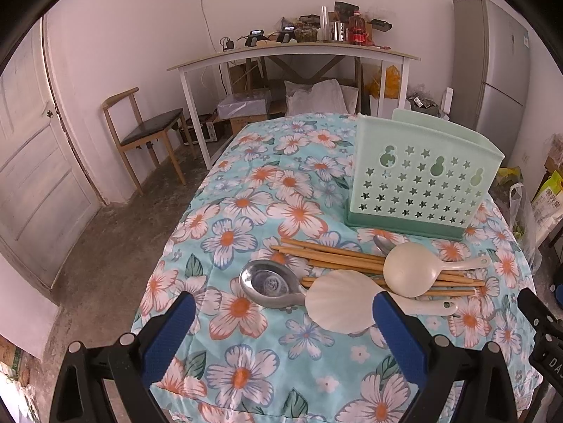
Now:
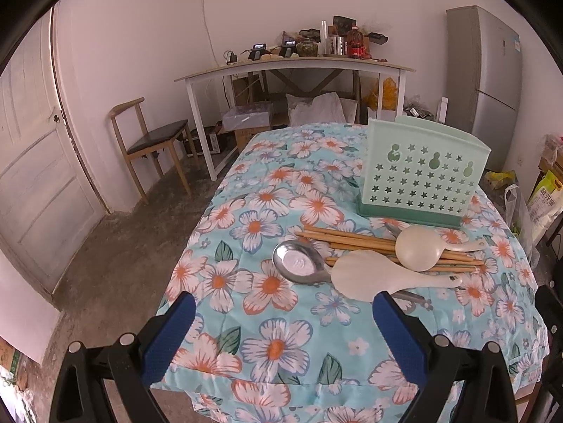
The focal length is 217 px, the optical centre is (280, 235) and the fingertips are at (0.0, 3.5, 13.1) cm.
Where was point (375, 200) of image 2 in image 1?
[365, 208]
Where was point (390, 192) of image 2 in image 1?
[383, 201]
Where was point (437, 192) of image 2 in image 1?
[438, 201]
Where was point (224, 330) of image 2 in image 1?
[190, 353]
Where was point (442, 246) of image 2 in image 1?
[439, 267]
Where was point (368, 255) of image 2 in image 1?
[350, 277]
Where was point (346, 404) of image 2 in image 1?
out of view
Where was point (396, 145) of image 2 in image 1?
[391, 147]
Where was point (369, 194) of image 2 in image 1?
[358, 201]
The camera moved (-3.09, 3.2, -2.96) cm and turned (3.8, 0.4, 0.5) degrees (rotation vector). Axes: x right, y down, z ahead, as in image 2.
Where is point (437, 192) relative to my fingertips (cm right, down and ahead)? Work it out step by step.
In image 1: (438, 201)
Lens distortion: too large to triangulate
Depth by eye ~ 24.0 cm
Right of the camera ~ 21.7 cm
Down from the camera ~ -5.9 cm
From the fingertips = (right, down, depth) - fingertips = (21.7, -5.9, 24.0) - (0.0, 3.5, 13.1) = (21.7, -9.4, 10.9) cm
Is that point where the fingertips would close? no
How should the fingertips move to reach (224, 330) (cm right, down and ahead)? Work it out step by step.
In image 1: (190, 353)
Lens distortion: too large to triangulate
Depth by eye ~ 19.3 cm
Right of the camera ~ -5.5 cm
Down from the camera ~ 9.3 cm
From the fingertips = (right, down, depth) - fingertips = (-5.5, 9.3, 19.3) - (0.0, 3.5, 13.1) = (-5.5, 5.8, 6.2) cm
Is that point where the fingertips would close? no
